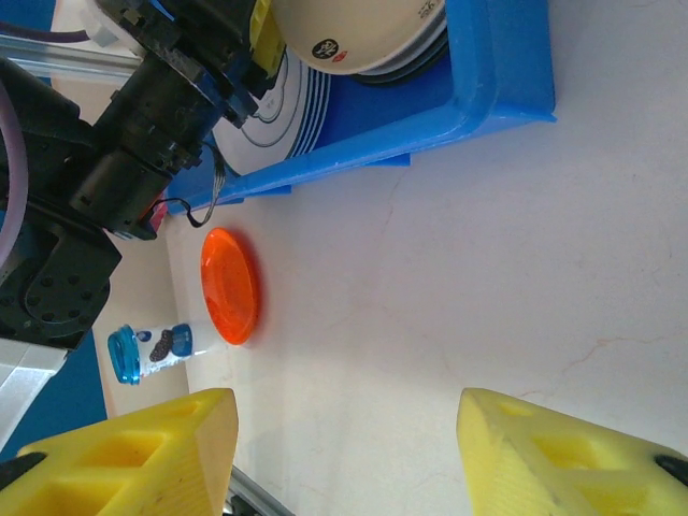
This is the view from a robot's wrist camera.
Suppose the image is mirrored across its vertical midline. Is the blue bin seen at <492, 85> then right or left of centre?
left
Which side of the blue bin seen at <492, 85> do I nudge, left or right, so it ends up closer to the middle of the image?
right
